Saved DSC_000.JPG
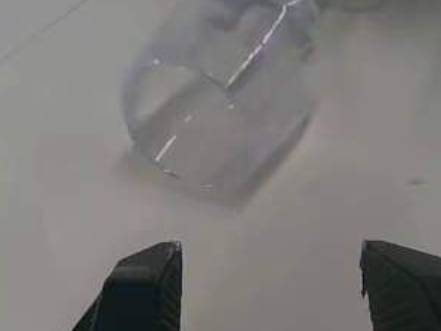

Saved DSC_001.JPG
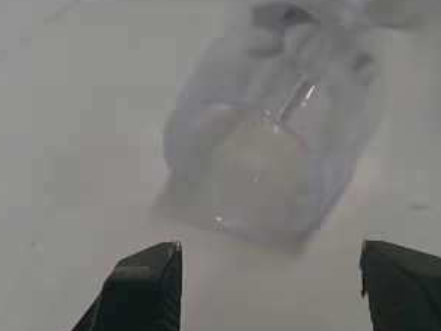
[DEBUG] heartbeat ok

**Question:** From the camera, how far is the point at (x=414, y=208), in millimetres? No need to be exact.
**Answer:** 219 mm.

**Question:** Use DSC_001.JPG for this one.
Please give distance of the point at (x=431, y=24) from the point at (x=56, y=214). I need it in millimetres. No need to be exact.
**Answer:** 208 mm.

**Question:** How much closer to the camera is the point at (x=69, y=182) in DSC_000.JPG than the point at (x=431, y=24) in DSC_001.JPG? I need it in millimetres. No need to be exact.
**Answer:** 60 mm.

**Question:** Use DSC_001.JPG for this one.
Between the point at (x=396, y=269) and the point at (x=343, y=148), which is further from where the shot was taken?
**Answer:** The point at (x=343, y=148).

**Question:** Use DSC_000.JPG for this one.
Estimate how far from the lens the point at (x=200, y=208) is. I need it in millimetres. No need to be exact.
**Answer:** 232 mm.

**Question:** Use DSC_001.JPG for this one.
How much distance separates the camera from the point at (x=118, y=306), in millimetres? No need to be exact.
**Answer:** 74 mm.

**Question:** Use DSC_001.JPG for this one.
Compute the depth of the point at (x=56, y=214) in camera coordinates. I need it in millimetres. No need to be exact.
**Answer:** 224 mm.

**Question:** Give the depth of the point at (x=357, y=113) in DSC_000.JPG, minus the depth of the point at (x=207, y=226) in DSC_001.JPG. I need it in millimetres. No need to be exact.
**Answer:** 49 mm.

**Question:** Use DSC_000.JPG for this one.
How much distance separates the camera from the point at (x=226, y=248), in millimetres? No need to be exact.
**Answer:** 216 mm.

